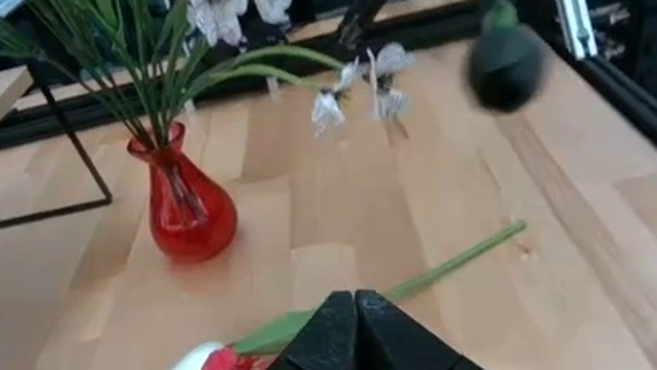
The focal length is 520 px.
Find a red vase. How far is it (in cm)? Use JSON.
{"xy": [191, 203], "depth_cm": 39.5}
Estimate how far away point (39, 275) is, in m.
0.457
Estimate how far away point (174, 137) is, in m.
0.368
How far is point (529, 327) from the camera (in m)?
0.301
